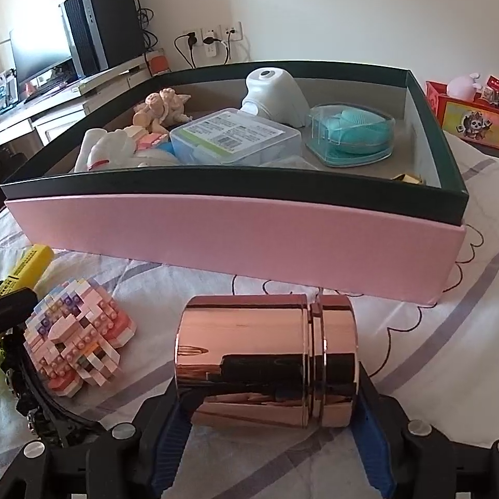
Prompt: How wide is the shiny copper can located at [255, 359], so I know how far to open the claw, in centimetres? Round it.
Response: 5 cm

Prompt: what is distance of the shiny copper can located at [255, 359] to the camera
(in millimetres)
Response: 91 mm

